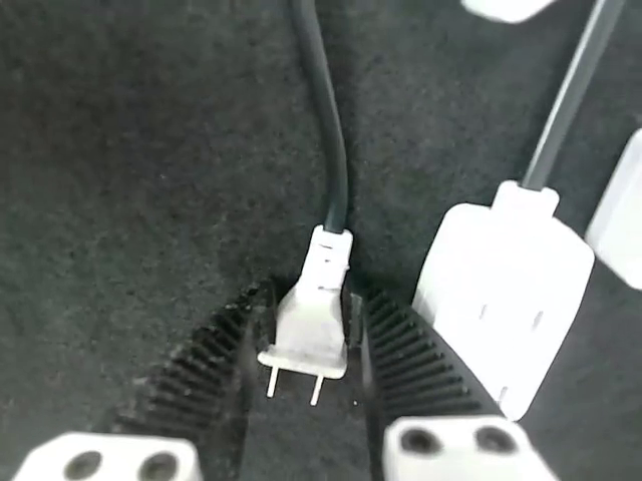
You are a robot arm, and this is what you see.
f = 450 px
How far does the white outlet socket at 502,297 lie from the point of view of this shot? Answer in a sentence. The range from the camera to the white outlet socket at 502,297 is 92 mm.
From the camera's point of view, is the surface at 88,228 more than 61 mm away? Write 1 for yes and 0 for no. 1
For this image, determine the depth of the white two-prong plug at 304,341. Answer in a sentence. The range from the camera to the white two-prong plug at 304,341 is 116 mm.
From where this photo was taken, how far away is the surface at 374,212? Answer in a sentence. Looking through the camera, the surface at 374,212 is about 104 mm away.
